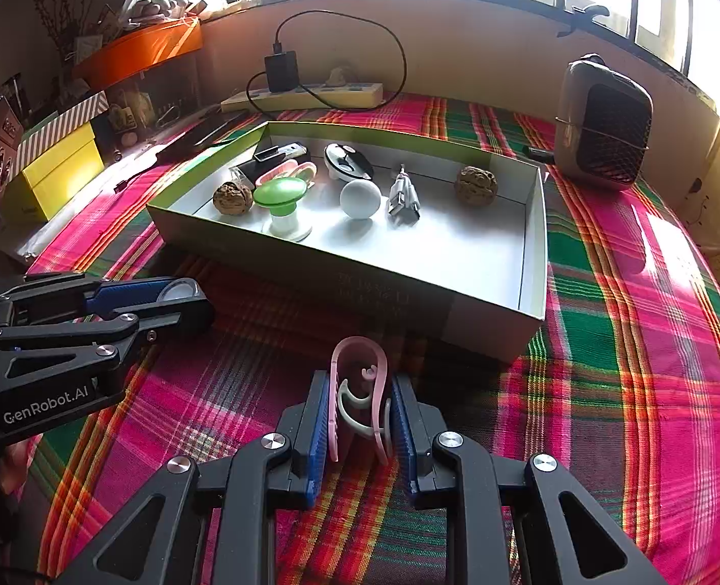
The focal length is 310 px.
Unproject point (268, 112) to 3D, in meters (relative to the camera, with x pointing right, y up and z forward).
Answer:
(-0.140, 0.277, 0.408)

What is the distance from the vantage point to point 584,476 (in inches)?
3.63

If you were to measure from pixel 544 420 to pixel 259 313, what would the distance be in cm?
14.9

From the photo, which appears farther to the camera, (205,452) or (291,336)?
(291,336)

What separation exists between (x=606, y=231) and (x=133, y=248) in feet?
1.30

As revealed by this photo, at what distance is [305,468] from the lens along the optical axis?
71 millimetres

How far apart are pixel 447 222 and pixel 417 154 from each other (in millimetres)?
69

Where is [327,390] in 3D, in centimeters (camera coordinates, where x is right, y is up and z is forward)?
(-1.2, -3.5, 10.9)

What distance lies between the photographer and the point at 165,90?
0.41 meters

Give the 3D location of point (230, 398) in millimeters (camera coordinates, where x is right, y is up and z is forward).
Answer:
(-58, -47, 126)

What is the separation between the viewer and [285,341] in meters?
0.14

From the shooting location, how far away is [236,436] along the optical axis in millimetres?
114

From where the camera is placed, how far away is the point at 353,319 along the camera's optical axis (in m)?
0.15

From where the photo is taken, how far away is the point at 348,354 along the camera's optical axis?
0.12 m

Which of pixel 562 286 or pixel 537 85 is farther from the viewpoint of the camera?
pixel 537 85

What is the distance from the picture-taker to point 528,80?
37.3 centimetres

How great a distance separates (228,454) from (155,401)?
1.98 inches

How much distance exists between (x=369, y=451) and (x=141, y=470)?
10.6 cm

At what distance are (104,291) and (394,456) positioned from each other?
0.509ft

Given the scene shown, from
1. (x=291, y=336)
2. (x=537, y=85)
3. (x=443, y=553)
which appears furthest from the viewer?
(x=537, y=85)

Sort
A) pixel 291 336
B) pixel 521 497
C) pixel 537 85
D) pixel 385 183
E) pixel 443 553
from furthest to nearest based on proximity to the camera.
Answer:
pixel 537 85
pixel 385 183
pixel 291 336
pixel 443 553
pixel 521 497

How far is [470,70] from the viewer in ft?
1.30

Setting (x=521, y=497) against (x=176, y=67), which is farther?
(x=176, y=67)
